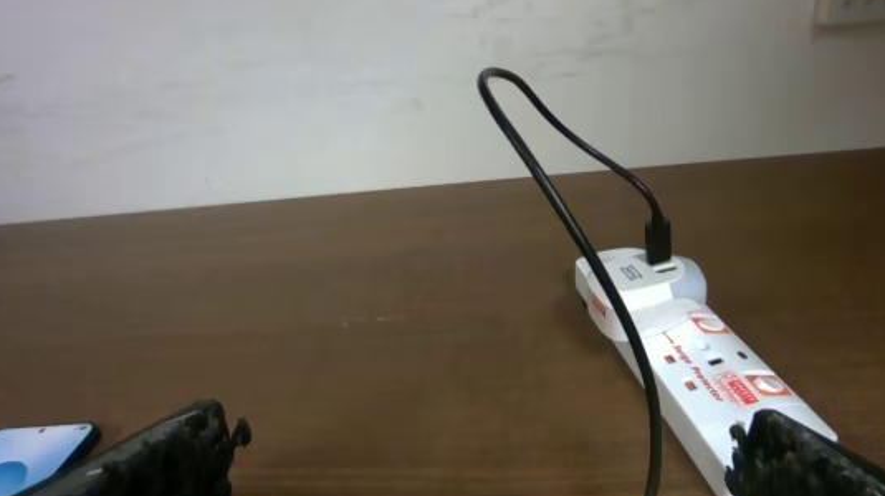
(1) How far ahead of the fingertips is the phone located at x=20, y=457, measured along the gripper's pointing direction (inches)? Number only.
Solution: 6.3
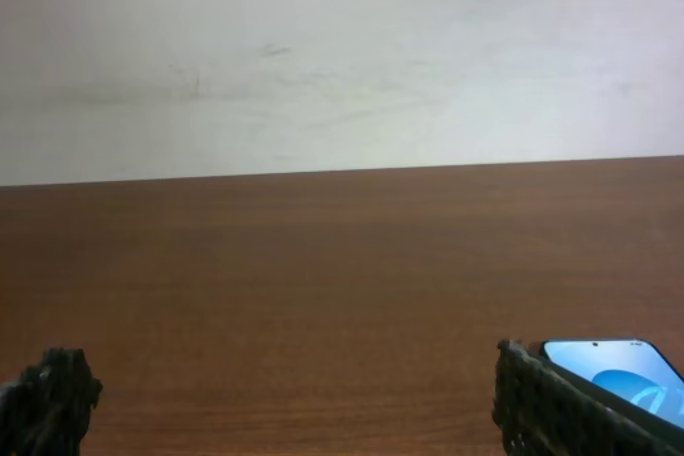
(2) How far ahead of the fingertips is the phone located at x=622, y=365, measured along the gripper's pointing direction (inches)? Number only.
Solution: 5.6
